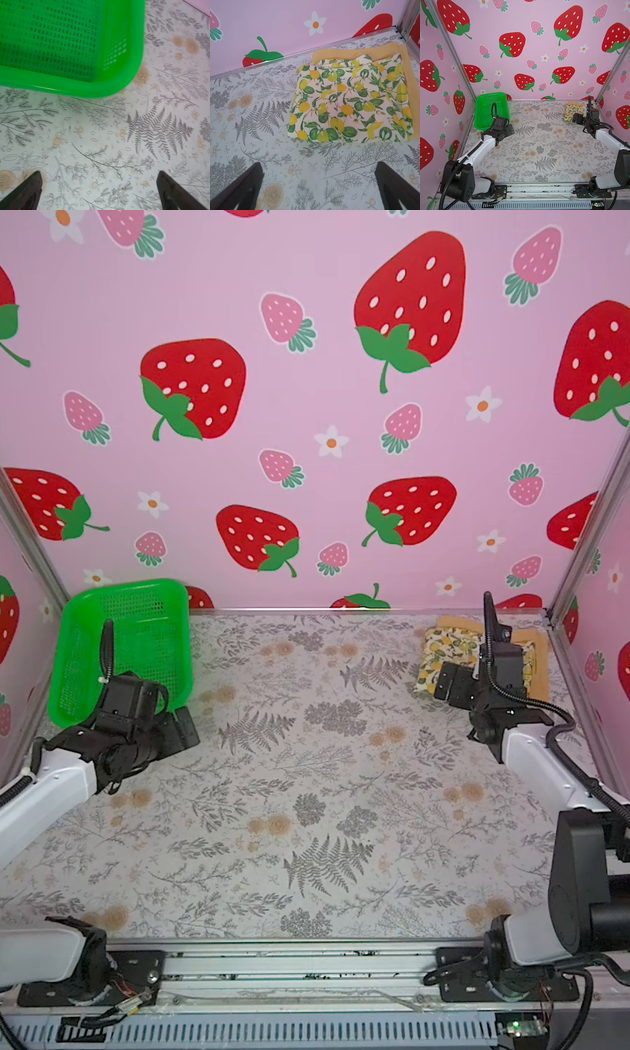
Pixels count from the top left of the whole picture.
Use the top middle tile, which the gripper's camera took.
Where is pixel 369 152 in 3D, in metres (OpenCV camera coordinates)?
(0.108, 0.088, 0.230)

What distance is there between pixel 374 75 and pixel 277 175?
28.3cm

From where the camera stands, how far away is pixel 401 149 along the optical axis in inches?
8.70

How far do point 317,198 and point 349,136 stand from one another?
0.124 metres

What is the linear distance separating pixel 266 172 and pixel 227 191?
0.212m

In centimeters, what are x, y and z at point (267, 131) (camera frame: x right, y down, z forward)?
(-11.6, 6.1, 29.5)

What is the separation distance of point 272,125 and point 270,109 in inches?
1.72

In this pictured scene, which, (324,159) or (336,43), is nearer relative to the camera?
(324,159)

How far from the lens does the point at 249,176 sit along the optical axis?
0.082 metres

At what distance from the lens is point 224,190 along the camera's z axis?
0.070m

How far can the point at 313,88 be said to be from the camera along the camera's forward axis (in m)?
0.257

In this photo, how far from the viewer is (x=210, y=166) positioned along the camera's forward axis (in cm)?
28.7

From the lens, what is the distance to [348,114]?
0.706 ft

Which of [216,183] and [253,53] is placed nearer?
[216,183]

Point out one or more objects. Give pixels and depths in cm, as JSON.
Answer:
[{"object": "lemon skirt", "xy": [351, 102], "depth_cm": 23.2}, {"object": "yellow skirt", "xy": [419, 108], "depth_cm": 23.5}]

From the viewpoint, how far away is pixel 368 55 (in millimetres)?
273

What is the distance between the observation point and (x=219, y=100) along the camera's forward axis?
37.2 cm

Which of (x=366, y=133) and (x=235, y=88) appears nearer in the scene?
(x=366, y=133)
